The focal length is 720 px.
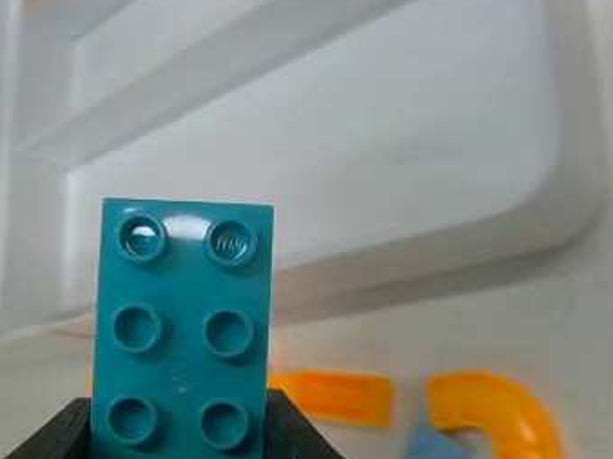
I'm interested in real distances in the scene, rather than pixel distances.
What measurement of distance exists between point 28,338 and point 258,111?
0.466ft

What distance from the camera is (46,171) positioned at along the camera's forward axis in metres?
0.368

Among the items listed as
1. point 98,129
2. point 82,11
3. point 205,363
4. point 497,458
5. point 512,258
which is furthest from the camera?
point 82,11

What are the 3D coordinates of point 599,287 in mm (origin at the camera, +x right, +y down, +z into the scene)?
(77, 16, 202)

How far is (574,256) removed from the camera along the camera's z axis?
0.208m

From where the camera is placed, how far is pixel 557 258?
211 millimetres

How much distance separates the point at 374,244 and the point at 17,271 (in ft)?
0.685

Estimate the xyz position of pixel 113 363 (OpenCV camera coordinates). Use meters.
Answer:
(-0.034, 0.023, 0.121)

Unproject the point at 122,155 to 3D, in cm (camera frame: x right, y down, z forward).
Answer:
(-9.2, -3.7, 35.6)

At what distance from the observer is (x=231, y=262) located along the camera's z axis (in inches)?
4.95

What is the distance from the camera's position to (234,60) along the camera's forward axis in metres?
0.297

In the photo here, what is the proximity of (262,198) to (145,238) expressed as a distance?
0.160 metres

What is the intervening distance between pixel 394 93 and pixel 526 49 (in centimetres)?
4.5

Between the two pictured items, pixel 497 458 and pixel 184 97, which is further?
pixel 184 97

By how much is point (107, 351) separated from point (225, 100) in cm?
20.7

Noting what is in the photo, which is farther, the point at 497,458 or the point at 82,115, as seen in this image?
the point at 82,115

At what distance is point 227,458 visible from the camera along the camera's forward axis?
0.397 feet

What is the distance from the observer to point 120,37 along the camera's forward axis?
380 millimetres

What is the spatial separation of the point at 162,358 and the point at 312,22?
0.185 meters

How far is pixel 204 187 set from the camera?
31.1cm

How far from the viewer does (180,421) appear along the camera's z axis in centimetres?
12.1

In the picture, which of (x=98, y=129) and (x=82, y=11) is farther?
(x=82, y=11)

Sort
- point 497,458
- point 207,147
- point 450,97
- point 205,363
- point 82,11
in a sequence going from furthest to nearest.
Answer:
point 82,11
point 207,147
point 450,97
point 497,458
point 205,363
